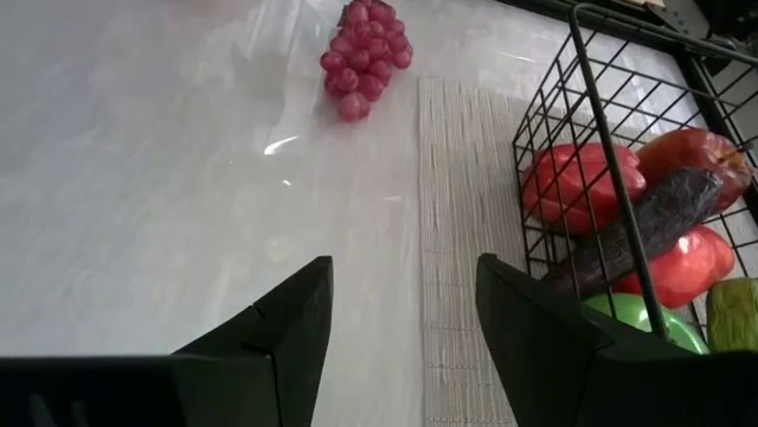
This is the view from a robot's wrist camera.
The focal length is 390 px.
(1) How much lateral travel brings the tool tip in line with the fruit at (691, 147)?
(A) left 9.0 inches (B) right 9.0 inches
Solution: (B)
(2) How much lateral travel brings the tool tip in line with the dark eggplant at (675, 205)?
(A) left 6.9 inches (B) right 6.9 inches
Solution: (B)
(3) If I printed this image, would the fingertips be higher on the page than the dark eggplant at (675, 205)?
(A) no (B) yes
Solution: (A)
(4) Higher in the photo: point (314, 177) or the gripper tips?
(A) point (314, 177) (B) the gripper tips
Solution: (A)
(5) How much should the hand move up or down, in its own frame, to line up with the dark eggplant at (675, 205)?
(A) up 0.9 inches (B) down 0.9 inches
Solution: (B)
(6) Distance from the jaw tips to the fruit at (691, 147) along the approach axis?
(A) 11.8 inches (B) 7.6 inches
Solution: (B)
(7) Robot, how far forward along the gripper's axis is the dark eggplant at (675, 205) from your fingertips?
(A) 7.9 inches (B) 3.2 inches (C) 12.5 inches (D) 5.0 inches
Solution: (D)
